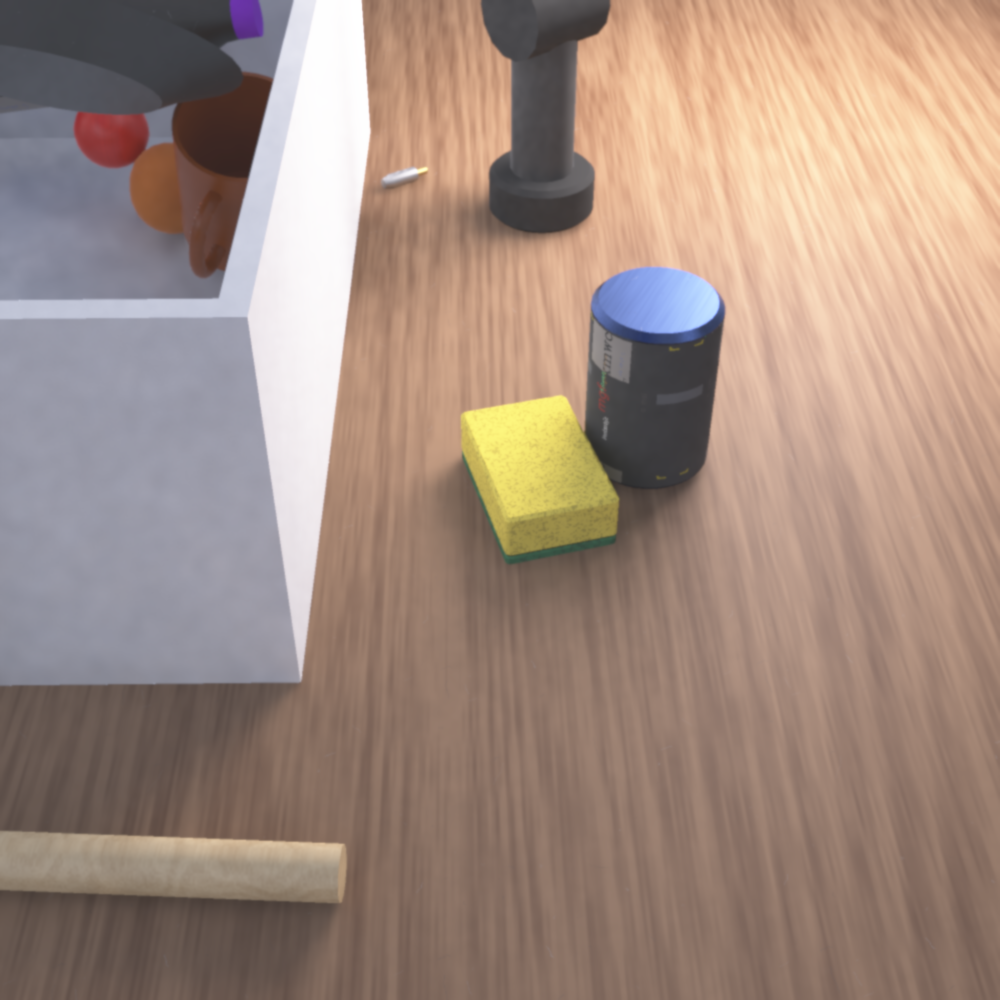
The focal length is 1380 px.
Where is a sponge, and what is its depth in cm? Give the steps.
Position in the image: (538, 479)
Opposite edges: (480, 502), (595, 455)
Size in the image = sqrt((595 - 480)^2 + (502 - 455)^2) = 124 px
Physical size: about 7.0 cm
Depth = focal length * physical size / size in the image = 1380 * 7.0 / 124 = 77.9 cm
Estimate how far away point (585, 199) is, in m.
1.017
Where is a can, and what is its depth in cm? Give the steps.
Position in the image: (652, 375)
Opposite edges: (635, 487), (663, 267)
Size in the image = sqrt((663 - 635)^2 + (487 - 267)^2) = 222 px
Physical size: about 12.6 cm
Depth = focal length * physical size / size in the image = 1380 * 12.6 / 222 = 78.3 cm
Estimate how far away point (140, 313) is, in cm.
55.1
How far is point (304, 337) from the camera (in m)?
0.721
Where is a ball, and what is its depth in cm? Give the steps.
Position in the image: (111, 138)
Opposite edges: (75, 139), (147, 141)
Size in the image = sqrt((147 - 75)^2 + (141 - 139)^2) = 72 px
Physical size: about 4.9 cm
Depth = focal length * physical size / size in the image = 1380 * 4.9 / 72 = 93.9 cm
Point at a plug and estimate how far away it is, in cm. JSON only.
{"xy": [403, 177], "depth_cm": 106.8}
